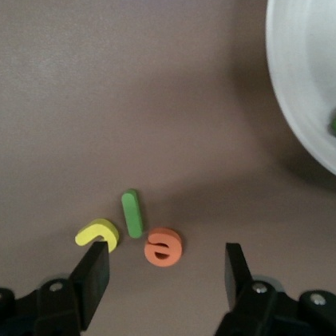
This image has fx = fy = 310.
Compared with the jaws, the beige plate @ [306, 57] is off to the right.
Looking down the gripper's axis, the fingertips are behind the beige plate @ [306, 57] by 27 mm.
